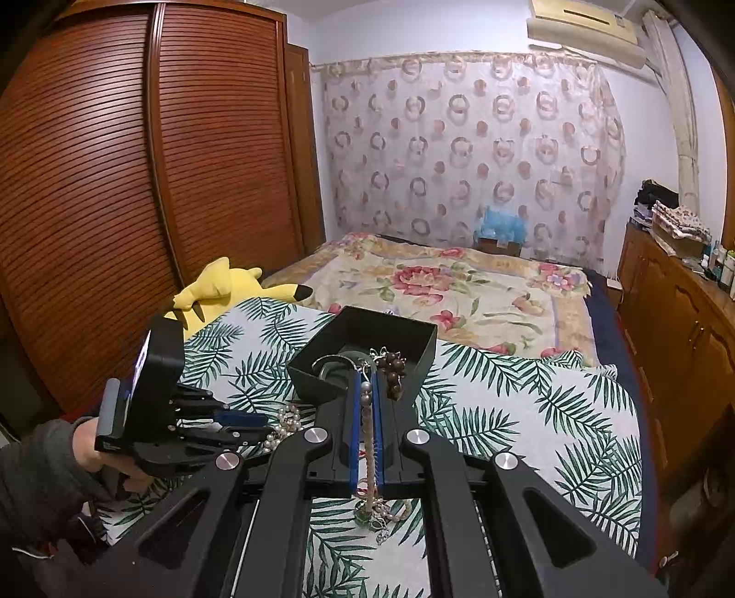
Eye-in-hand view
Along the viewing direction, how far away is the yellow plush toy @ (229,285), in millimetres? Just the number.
747
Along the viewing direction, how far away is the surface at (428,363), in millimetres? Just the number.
326
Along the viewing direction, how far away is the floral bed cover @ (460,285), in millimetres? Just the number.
1111
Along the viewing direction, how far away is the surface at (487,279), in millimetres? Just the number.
1133
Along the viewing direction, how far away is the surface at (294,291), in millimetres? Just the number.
874
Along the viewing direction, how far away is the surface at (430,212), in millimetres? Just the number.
2013
